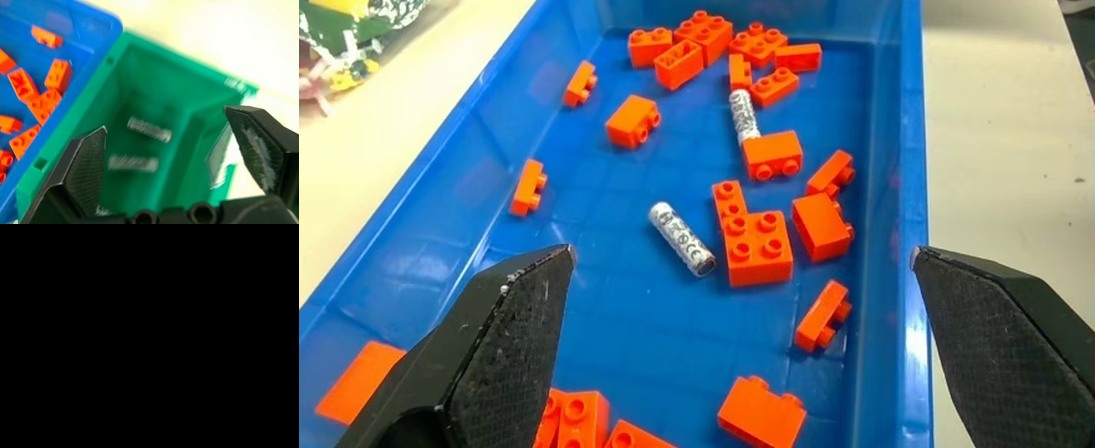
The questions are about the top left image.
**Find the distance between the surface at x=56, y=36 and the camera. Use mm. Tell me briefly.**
I'd estimate 219mm.

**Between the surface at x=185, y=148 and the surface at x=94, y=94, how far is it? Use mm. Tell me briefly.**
approx 125mm

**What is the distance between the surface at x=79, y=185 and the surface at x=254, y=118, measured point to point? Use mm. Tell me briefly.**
73mm

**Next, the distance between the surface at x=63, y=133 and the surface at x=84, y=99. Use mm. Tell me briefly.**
I'd say 27mm.

